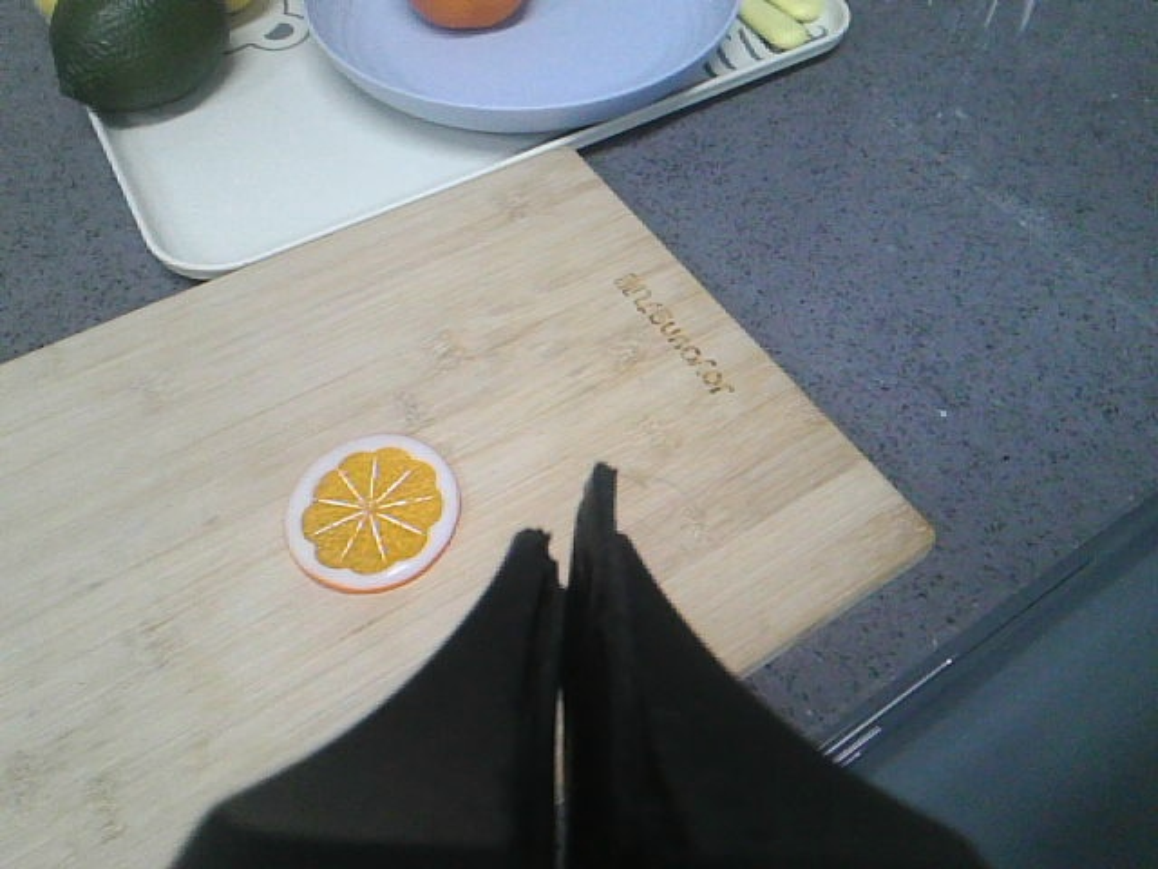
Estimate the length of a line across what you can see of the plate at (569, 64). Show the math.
Real span: about 17.8 cm
Endpoints: (337, 66), (699, 66)
Span in pixels = 699 - 337 = 362 px
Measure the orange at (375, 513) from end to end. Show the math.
Real span: about 5.7 cm
Endpoints: (286, 513), (456, 513)
Span in pixels = 456 - 286 = 170 px
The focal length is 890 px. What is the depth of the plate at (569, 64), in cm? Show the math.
Distance = focal length * real span / span in pixels = 890 * 17.8 / 362 = 43.8 cm
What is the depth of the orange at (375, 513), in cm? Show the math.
Distance = focal length * real span / span in pixels = 890 * 5.7 / 170 = 29.8 cm
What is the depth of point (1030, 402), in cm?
34.3
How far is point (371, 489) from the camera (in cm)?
30.4
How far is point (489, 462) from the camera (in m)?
0.316
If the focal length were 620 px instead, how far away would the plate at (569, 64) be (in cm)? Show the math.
Distance = focal length * real span / span in pixels = 620 * 17.8 / 362 = 30.5 cm
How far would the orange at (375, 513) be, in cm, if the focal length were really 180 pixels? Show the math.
Distance = focal length * real span / span in pixels = 180 * 5.7 / 170 = 6.0 cm
